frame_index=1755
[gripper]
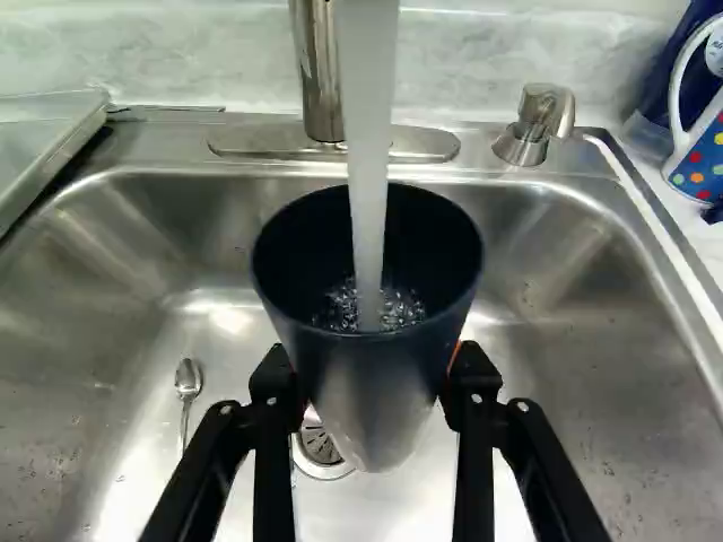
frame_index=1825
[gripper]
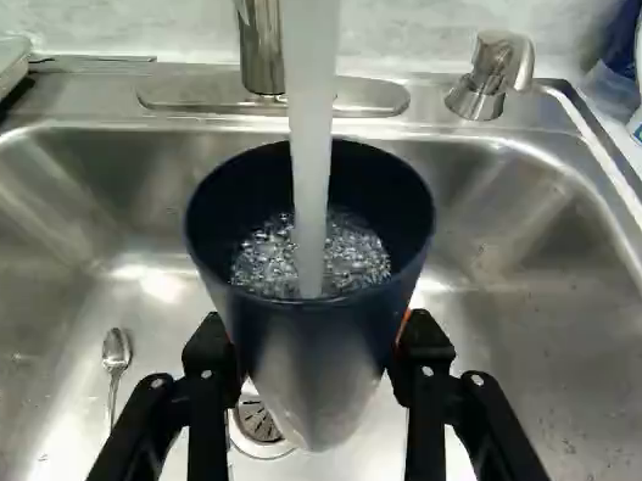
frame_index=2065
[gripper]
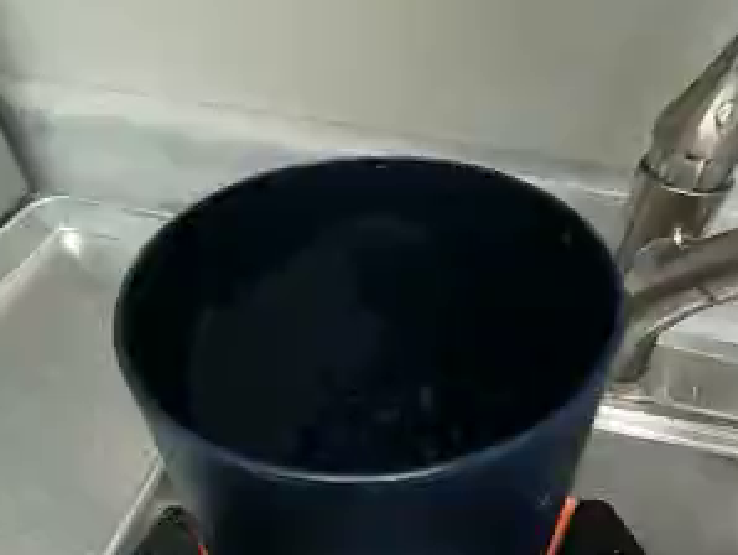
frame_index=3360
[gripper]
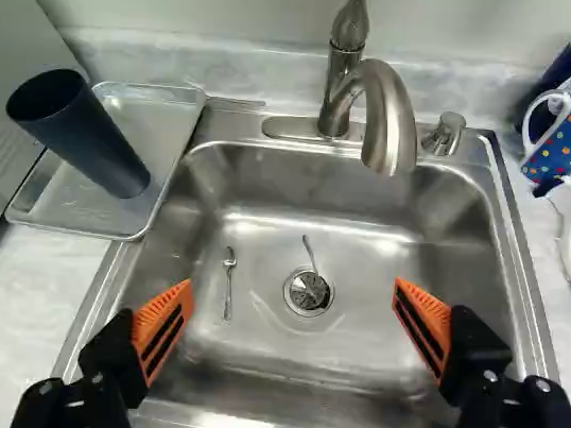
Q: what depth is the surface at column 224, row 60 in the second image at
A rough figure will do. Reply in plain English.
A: Roughly 323 mm from the viewpoint.
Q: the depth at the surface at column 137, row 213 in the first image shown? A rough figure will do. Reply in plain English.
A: The camera is 296 mm from the surface at column 137, row 213 in the first image shown.
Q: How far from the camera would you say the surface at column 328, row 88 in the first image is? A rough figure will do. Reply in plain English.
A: Roughly 218 mm.
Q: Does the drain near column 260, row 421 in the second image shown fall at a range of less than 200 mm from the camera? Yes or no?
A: No.
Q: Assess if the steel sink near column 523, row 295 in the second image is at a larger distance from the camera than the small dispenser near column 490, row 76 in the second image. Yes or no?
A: Yes.
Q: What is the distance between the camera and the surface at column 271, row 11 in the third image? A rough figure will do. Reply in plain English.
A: About 442 mm.
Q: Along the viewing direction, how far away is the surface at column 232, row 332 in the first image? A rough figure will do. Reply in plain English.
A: Approximately 387 mm.
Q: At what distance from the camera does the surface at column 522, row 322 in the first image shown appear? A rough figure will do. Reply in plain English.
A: 354 mm or so.
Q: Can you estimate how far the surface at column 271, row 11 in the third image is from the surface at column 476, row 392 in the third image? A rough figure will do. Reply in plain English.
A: Close to 382 mm.
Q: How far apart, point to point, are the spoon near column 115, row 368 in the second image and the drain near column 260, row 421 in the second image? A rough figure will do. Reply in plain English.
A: ~185 mm
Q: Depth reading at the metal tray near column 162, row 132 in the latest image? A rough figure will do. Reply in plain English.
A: Roughly 493 mm.
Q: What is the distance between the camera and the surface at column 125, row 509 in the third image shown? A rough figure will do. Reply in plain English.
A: 330 mm from the camera.
